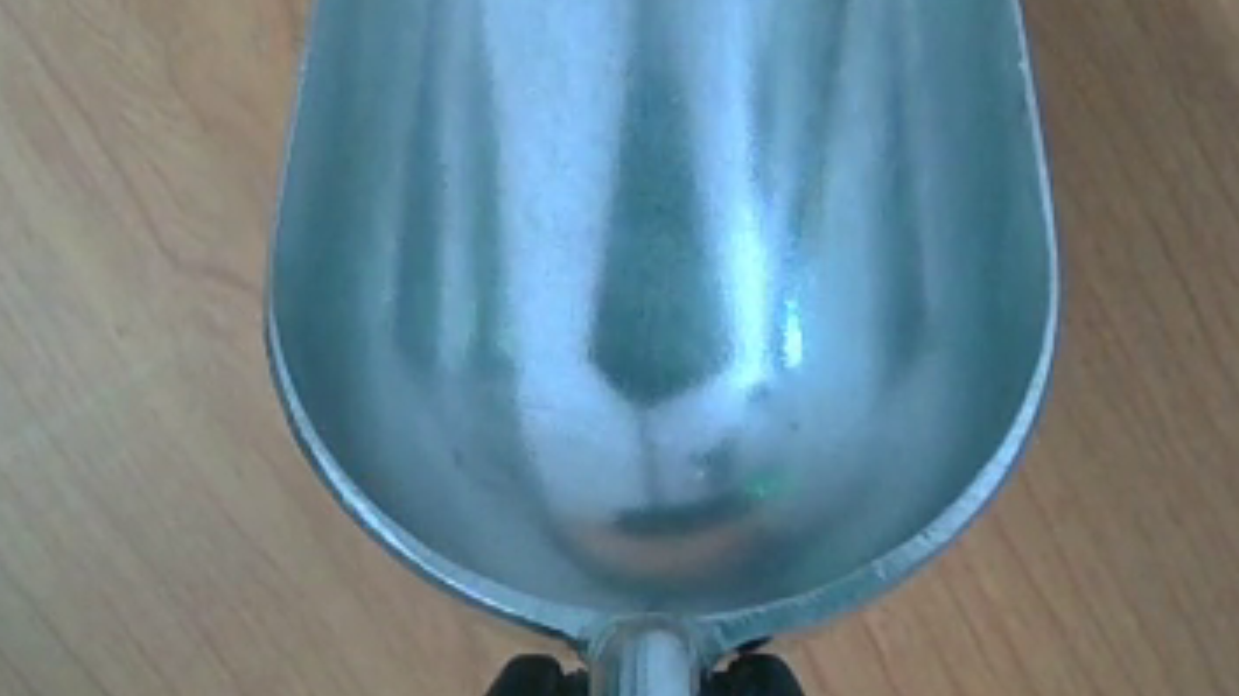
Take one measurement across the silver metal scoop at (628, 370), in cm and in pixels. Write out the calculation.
True size ≈ 5.4 cm
Edges: (278, 370), (1048, 370)
Apparent size = 1048 - 278 = 770 px
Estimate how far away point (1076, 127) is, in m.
0.239
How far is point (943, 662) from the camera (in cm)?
25.4
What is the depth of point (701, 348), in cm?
10.7
